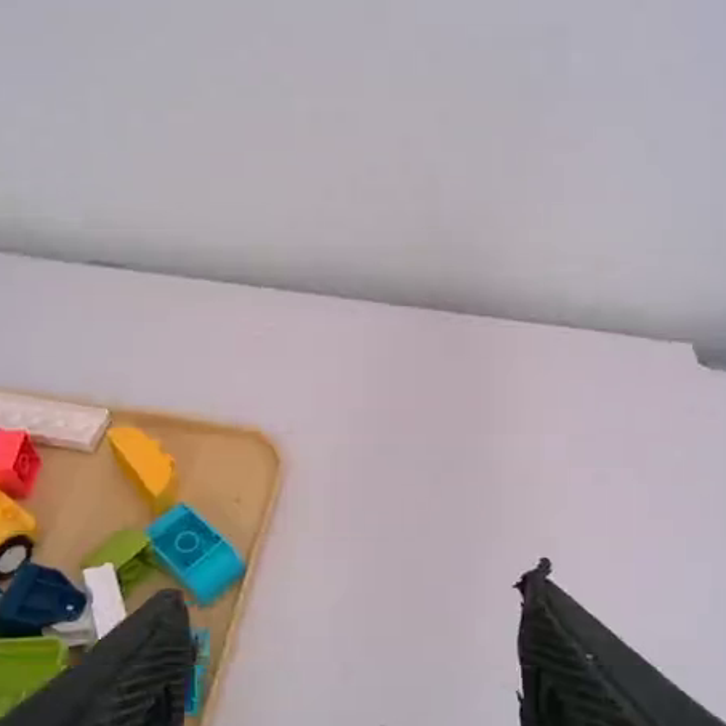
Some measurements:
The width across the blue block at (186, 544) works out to 1.3 inches.
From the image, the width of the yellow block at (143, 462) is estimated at 0.9 inches.
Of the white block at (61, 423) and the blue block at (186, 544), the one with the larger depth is the white block.
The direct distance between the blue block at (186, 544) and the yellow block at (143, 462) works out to 2.3 inches.
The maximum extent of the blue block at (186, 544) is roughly 2.3 inches.
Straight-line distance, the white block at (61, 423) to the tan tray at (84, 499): 2.4 inches.
